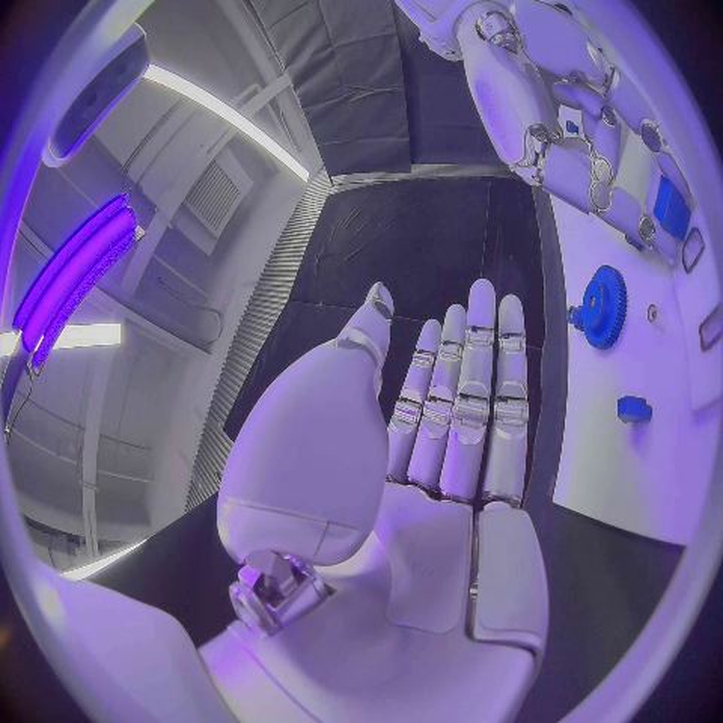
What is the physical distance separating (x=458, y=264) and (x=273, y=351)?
959mm

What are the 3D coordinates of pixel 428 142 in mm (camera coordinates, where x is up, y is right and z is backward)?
(1045, 378, -895)

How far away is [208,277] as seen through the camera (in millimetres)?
1554

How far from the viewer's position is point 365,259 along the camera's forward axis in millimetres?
954

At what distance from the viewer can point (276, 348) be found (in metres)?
1.015

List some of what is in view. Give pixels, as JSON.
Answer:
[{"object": "gear", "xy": [603, 306]}]

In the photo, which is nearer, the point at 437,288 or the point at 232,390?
the point at 437,288

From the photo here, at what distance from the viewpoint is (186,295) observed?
1.417 m

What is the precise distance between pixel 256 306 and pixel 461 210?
1.321m

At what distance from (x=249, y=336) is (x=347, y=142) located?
3.866 feet

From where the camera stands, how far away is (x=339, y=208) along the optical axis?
3.851 ft

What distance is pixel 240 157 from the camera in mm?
1463

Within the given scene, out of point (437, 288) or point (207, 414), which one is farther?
point (207, 414)

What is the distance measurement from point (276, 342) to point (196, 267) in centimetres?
134.0

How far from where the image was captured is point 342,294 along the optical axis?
0.945 meters

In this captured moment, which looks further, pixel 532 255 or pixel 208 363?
pixel 208 363

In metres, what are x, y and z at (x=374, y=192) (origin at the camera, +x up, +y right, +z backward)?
(0.857, 0.062, -1.097)

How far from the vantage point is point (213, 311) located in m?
1.522
